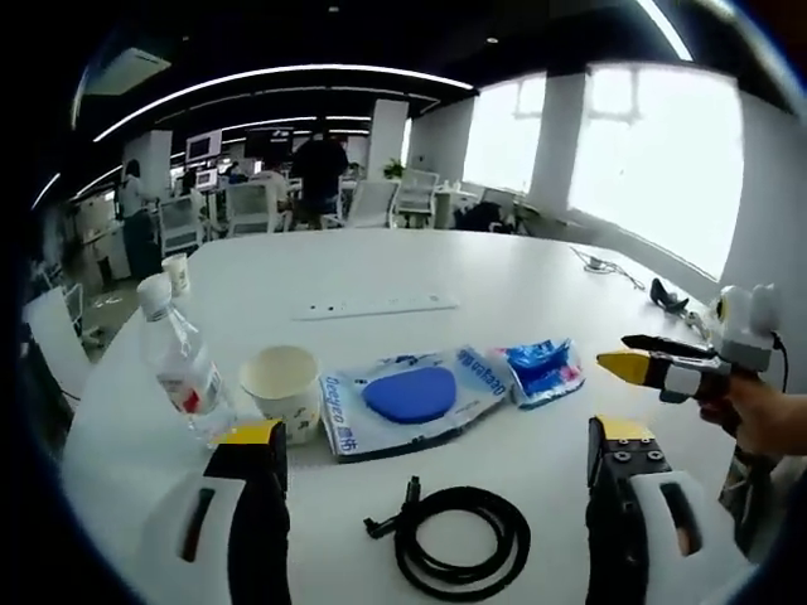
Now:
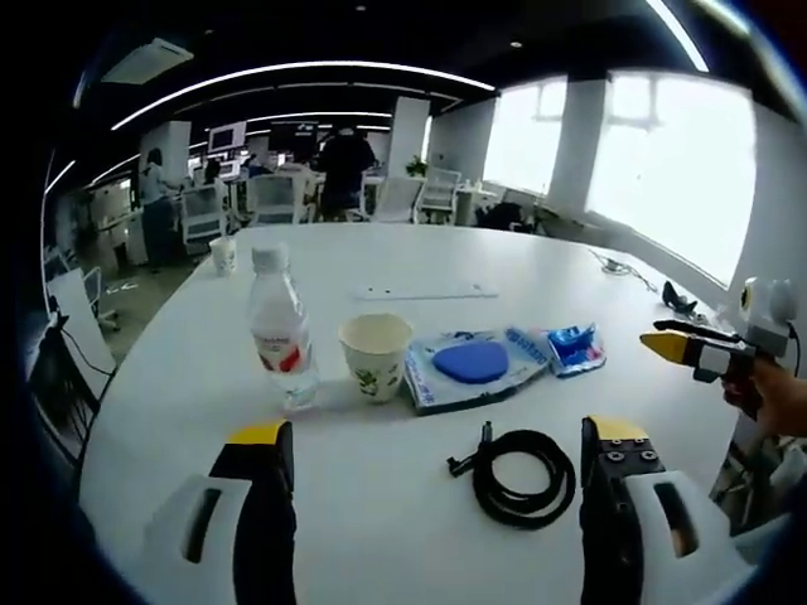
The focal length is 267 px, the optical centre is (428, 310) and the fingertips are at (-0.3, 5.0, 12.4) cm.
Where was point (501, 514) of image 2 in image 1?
[428, 589]
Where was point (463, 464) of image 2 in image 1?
[383, 526]
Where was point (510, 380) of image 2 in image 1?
[455, 417]
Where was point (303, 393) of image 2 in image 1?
[218, 433]
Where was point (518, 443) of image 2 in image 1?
[454, 501]
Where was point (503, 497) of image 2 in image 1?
[431, 568]
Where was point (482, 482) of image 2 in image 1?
[406, 550]
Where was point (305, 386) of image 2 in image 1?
[217, 426]
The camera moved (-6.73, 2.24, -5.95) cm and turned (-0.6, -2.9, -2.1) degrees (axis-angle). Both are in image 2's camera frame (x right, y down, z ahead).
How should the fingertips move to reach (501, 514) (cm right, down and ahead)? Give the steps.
Same point in image 1: (428, 589)
Lens distortion: too large to triangulate
Depth by eye ≈ 17.5 cm
Right of the camera ≈ 6.3 cm
Down from the camera ≈ 17.8 cm
Offset = (right, down, depth) - fingertips = (6.3, 17.8, 17.5) - (-0.3, 5.0, 12.4) = (6.6, 12.8, 5.1) cm
Between the fingers? no
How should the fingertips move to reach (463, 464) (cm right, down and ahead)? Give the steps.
Same point in image 1: (383, 526)
Lens distortion: too large to triangulate
Depth by eye ≈ 22.1 cm
Right of the camera ≈ 3.3 cm
Down from the camera ≈ 14.6 cm
Offset = (right, down, depth) - fingertips = (3.3, 14.6, 22.1) - (-0.3, 5.0, 12.4) = (3.6, 9.6, 9.7) cm
Between the fingers? no
